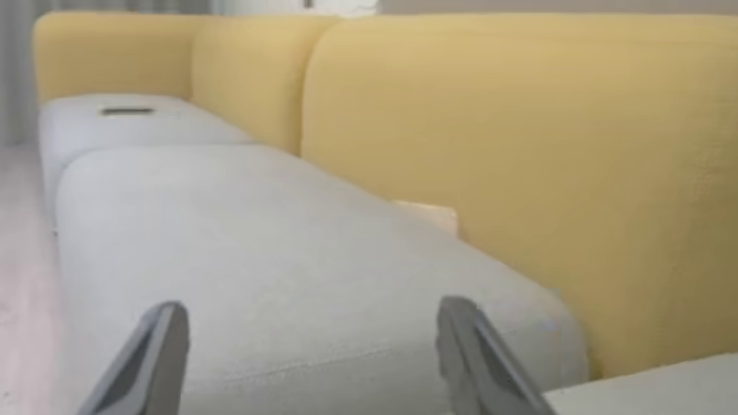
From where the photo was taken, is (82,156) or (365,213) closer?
(365,213)

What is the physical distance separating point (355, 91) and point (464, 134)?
414 mm

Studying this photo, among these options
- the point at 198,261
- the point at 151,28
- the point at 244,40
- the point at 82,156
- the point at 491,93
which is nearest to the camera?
the point at 198,261

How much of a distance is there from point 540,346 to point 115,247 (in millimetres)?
563

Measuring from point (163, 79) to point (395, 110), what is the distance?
1.753m

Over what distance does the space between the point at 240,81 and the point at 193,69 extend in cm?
69.4

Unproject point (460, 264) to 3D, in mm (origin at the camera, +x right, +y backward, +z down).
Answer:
(119, -864, 77)

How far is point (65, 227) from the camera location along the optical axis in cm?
115.7

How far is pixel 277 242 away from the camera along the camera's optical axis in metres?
0.847

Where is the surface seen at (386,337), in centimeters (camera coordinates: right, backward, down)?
(1.7, -67.0, 13.6)

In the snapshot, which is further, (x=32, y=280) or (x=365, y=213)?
(x=32, y=280)

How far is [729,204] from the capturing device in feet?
2.420

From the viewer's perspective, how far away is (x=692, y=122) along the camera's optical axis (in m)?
0.735

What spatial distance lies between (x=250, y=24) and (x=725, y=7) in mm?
1468

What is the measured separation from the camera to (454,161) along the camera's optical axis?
109.5 centimetres

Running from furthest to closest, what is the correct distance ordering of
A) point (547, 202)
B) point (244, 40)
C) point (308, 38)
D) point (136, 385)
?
point (244, 40), point (308, 38), point (547, 202), point (136, 385)

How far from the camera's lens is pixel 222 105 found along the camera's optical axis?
2268 millimetres

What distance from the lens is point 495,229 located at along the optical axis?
1001mm

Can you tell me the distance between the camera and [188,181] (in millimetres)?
1135

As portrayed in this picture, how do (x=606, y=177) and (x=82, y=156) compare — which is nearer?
(x=606, y=177)

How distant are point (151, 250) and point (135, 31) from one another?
2102 mm

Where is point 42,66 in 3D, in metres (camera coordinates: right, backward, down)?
(-1.338, -2.576, -0.581)

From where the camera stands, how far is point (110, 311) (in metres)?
0.693
